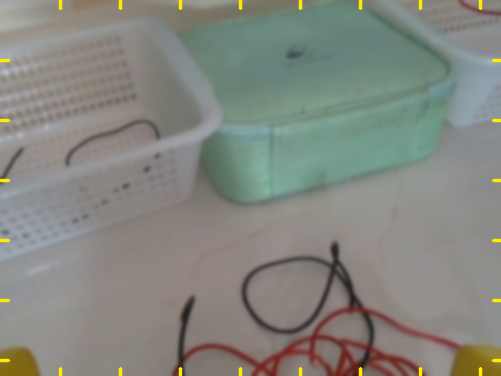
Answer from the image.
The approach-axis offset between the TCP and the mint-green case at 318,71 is 353 mm.
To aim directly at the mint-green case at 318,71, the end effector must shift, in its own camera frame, up.
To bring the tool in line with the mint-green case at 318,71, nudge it right.
